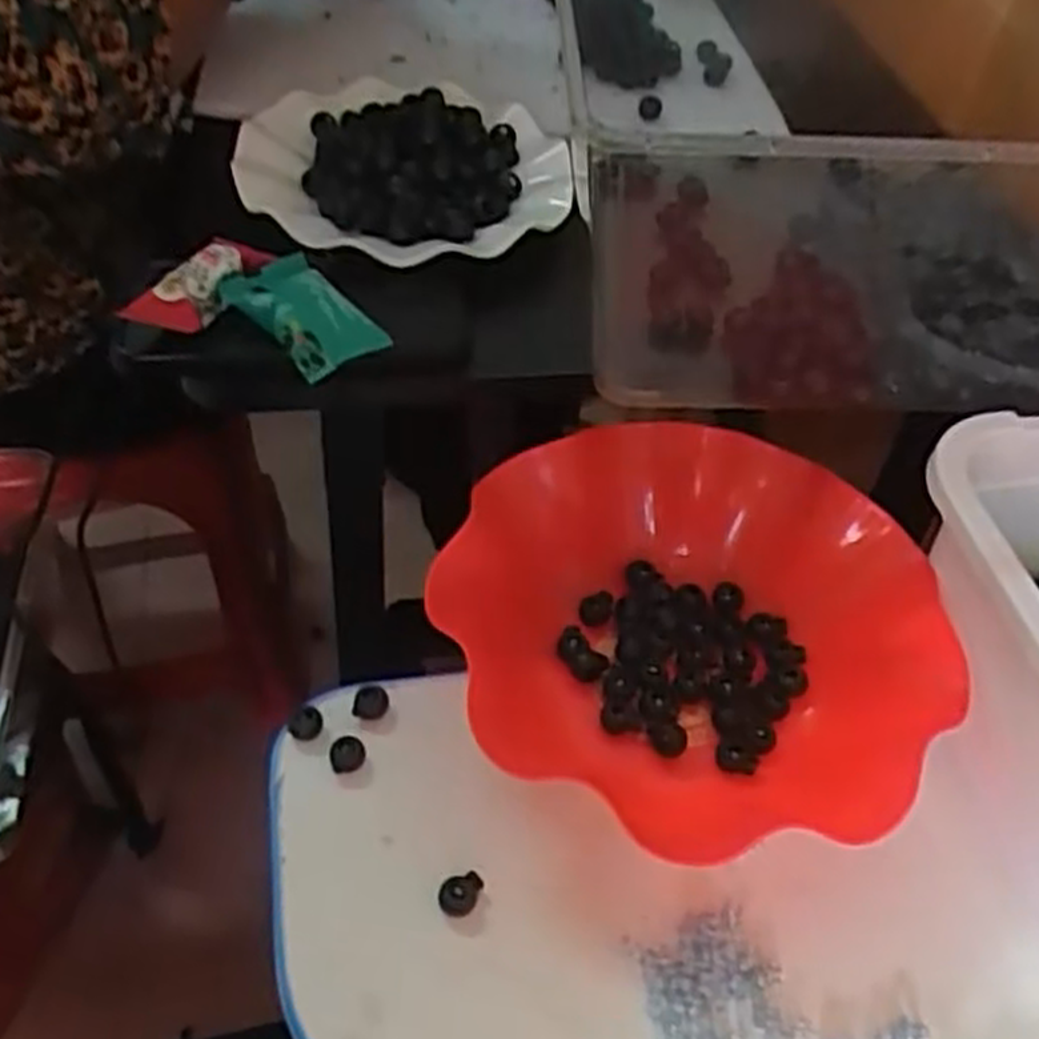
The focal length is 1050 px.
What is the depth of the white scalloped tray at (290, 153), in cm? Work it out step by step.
Endpoints: (231, 164), (573, 184)
Physical size ≈ 19.6 cm
Apparent size = √((573 − 231)² + (184 − 164)²) = 343 px
Depth = focal length × physical size ÷ apparent size = 1050 × 19.6 ÷ 343 = 60.0 cm
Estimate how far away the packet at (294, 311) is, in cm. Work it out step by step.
Endpoints: (217, 286), (391, 344)
Physical size ≈ 8.6 cm
Apparent size = √((391 − 217)² + (344 − 286)²) = 183 px
Depth = focal length × physical size ÷ apparent size = 1050 × 8.6 ÷ 183 = 49.3 cm
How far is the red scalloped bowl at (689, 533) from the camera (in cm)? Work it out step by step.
Endpoints: (436, 628), (957, 631)
Physical size ≈ 24.0 cm
Apparent size = √((957 − 436)² + (631 − 628)²) = 521 px
Depth = focal length × physical size ÷ apparent size = 1050 × 24.0 ÷ 521 = 48.4 cm
